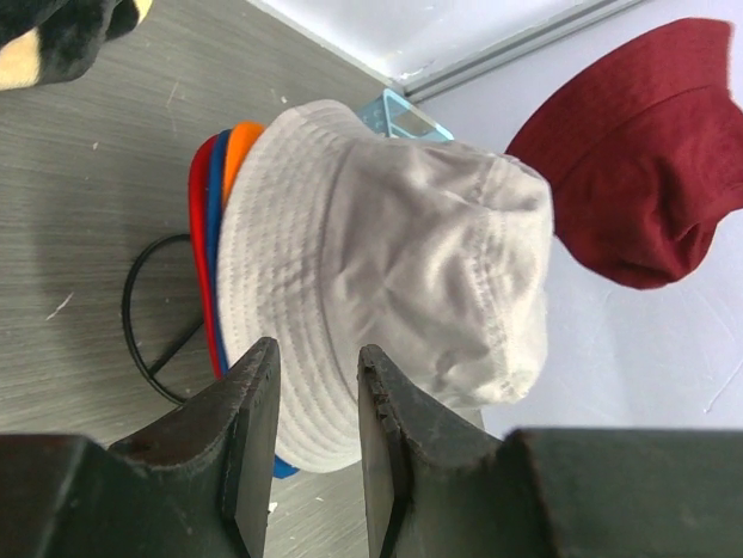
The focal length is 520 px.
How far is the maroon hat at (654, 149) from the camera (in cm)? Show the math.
Real size ≈ 16.3 cm
Endpoints: (600, 60), (710, 240)
Size in the image = √((710 - 600)² + (240 - 60)²) = 211 px
Depth = focal length × real size / size in the image = 520 × 16.3 / 211 = 40.2 cm
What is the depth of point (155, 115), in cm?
42.2
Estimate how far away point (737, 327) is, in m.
0.673
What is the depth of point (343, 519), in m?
0.505
